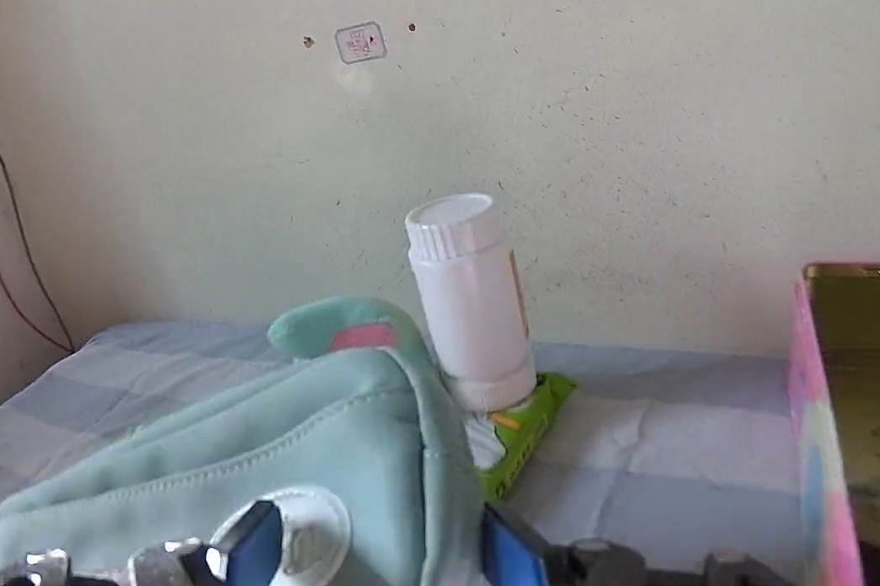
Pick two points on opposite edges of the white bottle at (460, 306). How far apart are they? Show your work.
Actual span ~ 4.6 cm
Opposite edges: (425, 316), (520, 290)
Span in the image = sqrt((520 - 425)**2 + (316 - 290)**2) = 98 px
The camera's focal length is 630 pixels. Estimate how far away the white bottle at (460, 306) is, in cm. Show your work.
Distance from the camera = focal length * actual span / span in the image = 630 * 4.6 / 98 = 29.6 cm
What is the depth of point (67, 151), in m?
0.535
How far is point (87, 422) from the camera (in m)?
0.486
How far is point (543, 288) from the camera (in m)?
0.384
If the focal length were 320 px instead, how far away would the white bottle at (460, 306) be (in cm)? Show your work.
Distance from the camera = focal length * actual span / span in the image = 320 * 4.6 / 98 = 15.0 cm
